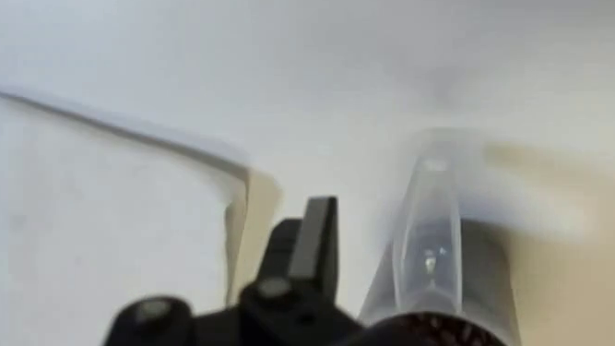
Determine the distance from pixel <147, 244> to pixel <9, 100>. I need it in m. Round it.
Around 0.10 m.
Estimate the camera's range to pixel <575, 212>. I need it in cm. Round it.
Around 33 cm.
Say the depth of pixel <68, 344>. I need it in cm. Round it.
Around 44 cm.
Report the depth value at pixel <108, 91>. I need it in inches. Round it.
Around 14 in.
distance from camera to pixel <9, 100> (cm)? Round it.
Around 37 cm.
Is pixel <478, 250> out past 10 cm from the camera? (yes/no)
Yes.
